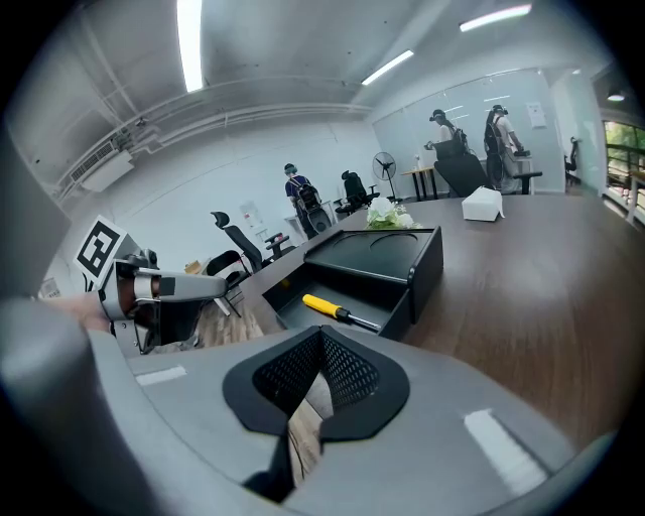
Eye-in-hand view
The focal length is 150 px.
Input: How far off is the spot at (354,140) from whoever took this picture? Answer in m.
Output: Maybe 3.48 m.
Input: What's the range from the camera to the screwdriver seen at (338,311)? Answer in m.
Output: The depth is 0.22 m.
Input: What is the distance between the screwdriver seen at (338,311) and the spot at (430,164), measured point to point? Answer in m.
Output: 4.06 m or so.
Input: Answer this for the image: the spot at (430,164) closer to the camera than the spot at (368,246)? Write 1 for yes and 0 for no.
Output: 0
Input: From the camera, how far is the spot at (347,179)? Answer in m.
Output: It's 3.36 m away.
